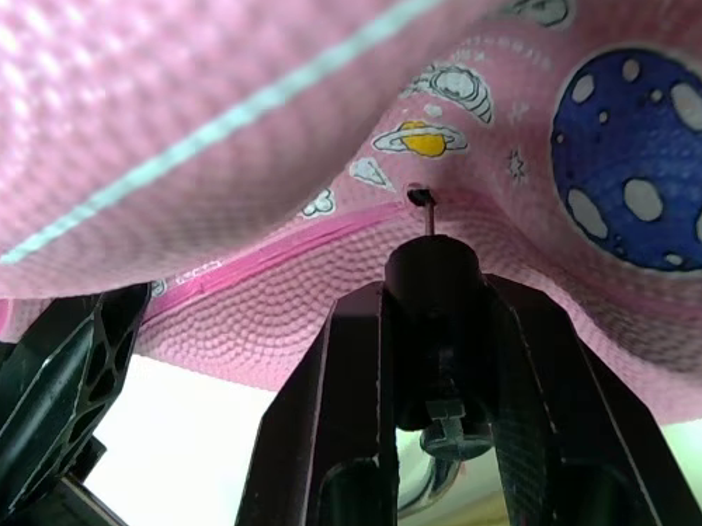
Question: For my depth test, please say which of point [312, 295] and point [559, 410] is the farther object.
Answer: Between point [312, 295] and point [559, 410], the greater distance from the camera belongs to point [312, 295].

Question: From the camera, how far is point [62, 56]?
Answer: The photo places point [62, 56] at a depth of 2.2 inches.

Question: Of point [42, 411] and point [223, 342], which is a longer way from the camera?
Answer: Measured from the camera, the farther of point [42, 411] and point [223, 342] is point [223, 342].

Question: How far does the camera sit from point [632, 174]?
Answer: As far as I can tell, point [632, 174] is 2.4 inches from the camera.

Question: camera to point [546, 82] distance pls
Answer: Seen from the camera, point [546, 82] lies at a depth of 2.7 inches.

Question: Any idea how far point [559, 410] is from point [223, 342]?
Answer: Measured point to point, point [559, 410] and point [223, 342] are 3.5 inches apart.

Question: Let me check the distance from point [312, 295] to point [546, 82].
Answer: The direct distance between point [312, 295] and point [546, 82] works out to 2.9 inches.

